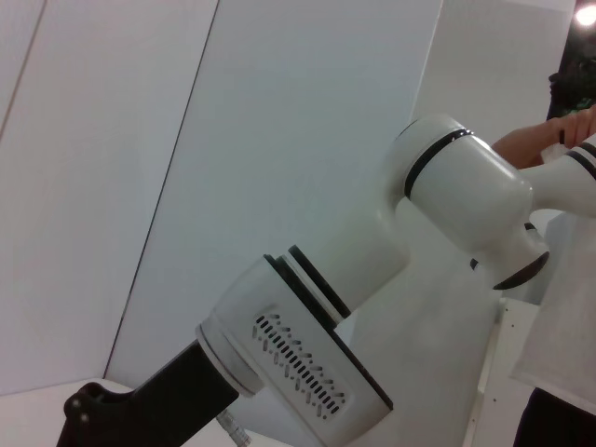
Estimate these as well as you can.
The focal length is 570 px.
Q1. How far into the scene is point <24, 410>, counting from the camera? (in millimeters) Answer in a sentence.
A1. Looking through the camera, point <24, 410> is about 716 millimeters away.

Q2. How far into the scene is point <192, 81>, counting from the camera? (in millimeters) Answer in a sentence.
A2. Looking through the camera, point <192, 81> is about 1007 millimeters away.

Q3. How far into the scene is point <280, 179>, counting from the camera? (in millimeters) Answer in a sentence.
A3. Looking through the camera, point <280, 179> is about 994 millimeters away.

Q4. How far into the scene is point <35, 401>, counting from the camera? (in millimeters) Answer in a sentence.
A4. Looking through the camera, point <35, 401> is about 757 millimeters away.

